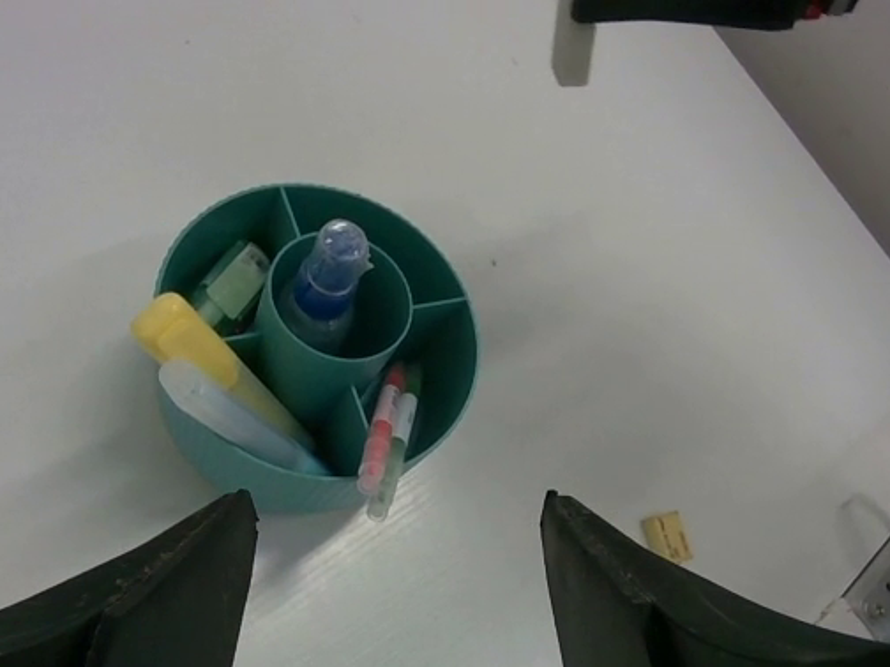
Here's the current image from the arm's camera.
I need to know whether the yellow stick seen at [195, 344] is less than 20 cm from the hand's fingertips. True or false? true
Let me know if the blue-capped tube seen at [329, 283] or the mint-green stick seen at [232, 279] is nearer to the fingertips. blue-capped tube
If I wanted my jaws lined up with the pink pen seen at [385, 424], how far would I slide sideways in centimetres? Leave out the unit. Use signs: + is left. 1.0
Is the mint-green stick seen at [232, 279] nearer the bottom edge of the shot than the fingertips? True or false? false
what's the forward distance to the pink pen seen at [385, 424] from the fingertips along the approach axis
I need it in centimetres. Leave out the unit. 10.9
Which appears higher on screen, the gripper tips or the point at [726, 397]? the point at [726, 397]
